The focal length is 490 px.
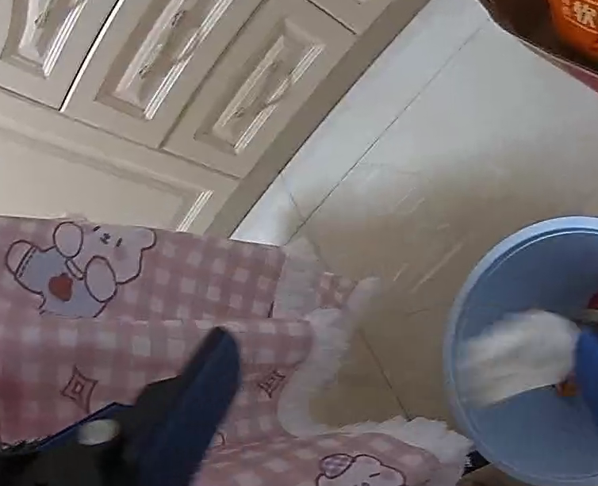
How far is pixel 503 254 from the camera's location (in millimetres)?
428

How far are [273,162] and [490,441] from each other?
81.1cm

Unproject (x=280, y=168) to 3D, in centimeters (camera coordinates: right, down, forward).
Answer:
(-4.4, -16.9, 111.6)

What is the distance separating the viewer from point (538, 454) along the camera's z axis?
40.1cm

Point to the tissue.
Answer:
(512, 354)

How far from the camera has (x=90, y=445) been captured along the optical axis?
2.99 inches

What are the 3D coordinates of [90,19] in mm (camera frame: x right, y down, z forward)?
(-366, -351, 702)

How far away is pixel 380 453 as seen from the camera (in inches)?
11.87

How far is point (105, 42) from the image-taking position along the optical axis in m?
0.745

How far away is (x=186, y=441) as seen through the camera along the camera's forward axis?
87 mm

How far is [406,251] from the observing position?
2.753 ft

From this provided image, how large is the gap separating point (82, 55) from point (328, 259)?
605 millimetres

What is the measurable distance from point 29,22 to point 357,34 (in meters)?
0.623

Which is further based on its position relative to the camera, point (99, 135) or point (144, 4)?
point (99, 135)

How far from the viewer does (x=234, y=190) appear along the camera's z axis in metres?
1.108

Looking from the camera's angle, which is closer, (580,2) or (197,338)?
(197,338)

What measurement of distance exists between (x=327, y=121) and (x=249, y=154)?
0.185m

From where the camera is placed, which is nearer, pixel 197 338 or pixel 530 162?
pixel 197 338
